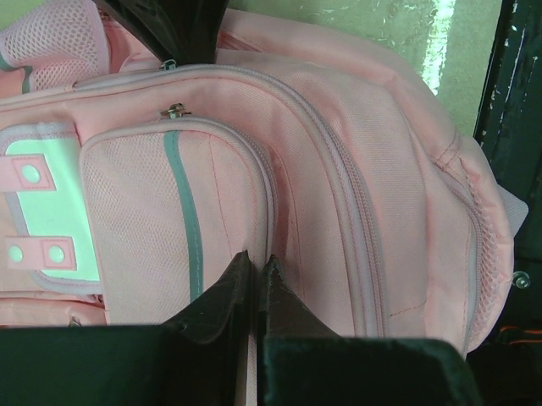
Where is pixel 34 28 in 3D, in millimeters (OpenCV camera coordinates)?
(-161, -118, 217)

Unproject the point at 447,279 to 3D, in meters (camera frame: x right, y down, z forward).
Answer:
(0.091, 0.039, 0.175)

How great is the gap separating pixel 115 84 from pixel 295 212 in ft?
0.445

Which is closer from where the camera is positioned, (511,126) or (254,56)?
(254,56)

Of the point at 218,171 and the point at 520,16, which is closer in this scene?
the point at 218,171

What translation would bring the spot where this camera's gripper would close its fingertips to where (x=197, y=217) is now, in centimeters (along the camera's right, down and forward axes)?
(-3.0, -1.8, 1.3)

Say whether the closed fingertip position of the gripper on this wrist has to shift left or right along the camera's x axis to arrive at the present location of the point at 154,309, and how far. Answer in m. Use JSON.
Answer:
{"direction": "left", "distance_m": 0.058}

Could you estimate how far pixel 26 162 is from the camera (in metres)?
0.212

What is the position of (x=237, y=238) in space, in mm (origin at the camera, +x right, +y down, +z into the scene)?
(-18, 15, 154)

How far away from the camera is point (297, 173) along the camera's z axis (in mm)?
153

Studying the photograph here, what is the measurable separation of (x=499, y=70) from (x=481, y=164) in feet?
0.304

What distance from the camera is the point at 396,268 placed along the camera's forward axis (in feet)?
0.536

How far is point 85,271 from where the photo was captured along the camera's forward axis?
207 millimetres

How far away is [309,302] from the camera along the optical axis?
6.00 inches

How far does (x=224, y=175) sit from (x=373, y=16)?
0.555 feet

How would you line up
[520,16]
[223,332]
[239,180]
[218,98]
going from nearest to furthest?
[223,332], [239,180], [218,98], [520,16]

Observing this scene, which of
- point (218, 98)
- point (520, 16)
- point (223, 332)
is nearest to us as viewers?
point (223, 332)

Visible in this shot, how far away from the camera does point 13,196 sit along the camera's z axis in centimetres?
21.8

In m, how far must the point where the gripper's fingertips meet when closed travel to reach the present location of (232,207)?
0.027

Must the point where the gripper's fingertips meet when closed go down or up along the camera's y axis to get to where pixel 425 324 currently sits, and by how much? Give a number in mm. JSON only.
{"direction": "down", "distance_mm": 42}

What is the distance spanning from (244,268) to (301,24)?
16.8 centimetres

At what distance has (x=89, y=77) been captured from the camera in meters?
0.224

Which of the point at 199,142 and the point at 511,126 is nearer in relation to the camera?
the point at 199,142

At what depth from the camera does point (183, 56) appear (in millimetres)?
177

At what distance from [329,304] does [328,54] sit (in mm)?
143

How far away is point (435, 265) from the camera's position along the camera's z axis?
0.571 ft

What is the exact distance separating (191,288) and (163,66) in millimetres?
123
